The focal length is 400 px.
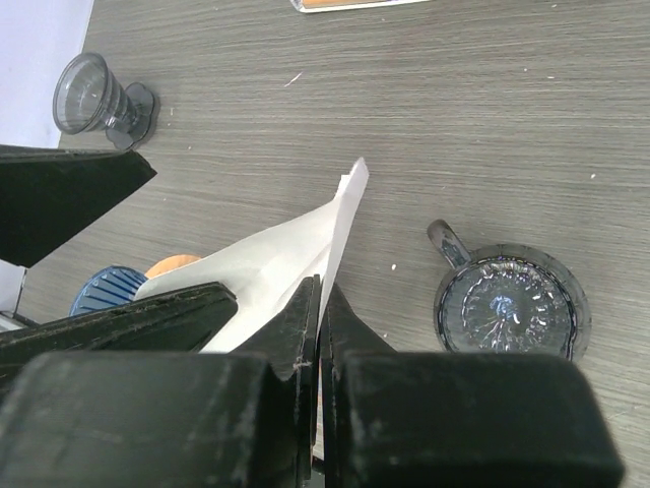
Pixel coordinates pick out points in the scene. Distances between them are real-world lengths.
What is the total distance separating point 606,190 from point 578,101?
7.7 cm

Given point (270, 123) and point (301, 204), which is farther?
point (270, 123)

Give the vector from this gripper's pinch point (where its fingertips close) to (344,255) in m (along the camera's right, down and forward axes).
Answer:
(0.020, -0.006, 0.235)

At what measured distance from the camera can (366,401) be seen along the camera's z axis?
0.03 meters

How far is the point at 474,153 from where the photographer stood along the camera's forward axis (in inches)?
13.61

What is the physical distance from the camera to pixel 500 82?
345 mm

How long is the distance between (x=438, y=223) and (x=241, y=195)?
248 mm

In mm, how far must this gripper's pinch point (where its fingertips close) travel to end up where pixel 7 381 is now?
93

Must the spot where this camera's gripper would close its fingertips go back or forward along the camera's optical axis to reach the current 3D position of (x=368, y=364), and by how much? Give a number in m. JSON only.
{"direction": "back", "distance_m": 0.116}

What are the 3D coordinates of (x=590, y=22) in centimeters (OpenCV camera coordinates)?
(21.5, -18.0, 32.0)

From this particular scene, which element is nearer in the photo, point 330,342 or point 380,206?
point 330,342

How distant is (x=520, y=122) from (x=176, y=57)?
44.4 centimetres

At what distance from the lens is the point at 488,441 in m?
0.03

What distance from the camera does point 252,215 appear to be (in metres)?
0.44

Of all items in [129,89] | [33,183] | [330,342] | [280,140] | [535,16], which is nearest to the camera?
[330,342]

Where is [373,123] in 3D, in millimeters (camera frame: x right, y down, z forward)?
(46, -119, 392)

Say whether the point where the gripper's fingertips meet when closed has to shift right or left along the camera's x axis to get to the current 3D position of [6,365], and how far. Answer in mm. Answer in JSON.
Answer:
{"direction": "left", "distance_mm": 73}

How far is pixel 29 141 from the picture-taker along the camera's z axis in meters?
0.65

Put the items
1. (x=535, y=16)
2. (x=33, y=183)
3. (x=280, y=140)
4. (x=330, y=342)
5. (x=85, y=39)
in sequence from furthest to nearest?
(x=85, y=39) > (x=280, y=140) > (x=535, y=16) > (x=33, y=183) > (x=330, y=342)

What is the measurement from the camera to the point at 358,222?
15.14 inches

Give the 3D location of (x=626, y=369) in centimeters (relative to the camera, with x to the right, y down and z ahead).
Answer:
(21.3, 8.9, 27.9)

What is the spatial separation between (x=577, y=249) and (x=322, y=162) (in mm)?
242

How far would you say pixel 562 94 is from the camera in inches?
12.67

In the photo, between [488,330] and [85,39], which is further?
[85,39]

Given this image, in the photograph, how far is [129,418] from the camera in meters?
0.03

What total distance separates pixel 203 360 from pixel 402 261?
1.102 ft

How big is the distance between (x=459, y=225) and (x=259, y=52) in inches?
12.38
